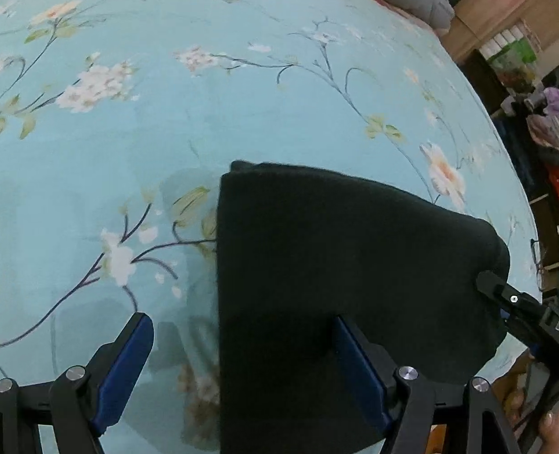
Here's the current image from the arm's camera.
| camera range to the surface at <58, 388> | 2.0 inches. |
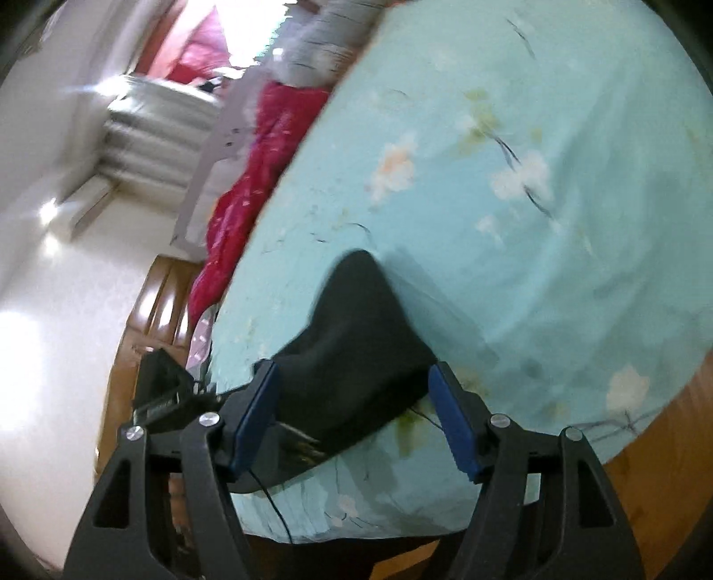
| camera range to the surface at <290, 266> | 18.1 inches. |
